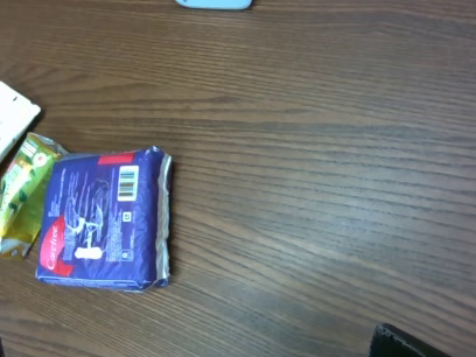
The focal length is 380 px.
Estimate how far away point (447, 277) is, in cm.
29.5
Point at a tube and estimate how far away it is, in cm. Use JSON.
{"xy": [8, 112], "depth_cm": 45.2}
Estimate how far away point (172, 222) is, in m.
0.384
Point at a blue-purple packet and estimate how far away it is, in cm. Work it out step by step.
Location: (105, 224)
Edge pixels: (102, 288), (105, 155)
Size in pixels = sqrt((105 - 102)**2 + (288 - 155)**2) = 133 px
Physical size ~ 12.3 cm
Distance from the camera = focal length * physical size / size in pixels = 380 * 12.3 / 133 = 35.1 cm
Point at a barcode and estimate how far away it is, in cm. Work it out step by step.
Location: (128, 170)
Edge pixels: (126, 201), (128, 165)
Size in pixels = sqrt((128 - 126)**2 + (201 - 165)**2) = 36 px
Physical size ~ 3.3 cm
Distance from the camera = focal length * physical size / size in pixels = 380 * 3.3 / 36 = 34.8 cm
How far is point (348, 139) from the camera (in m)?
0.335
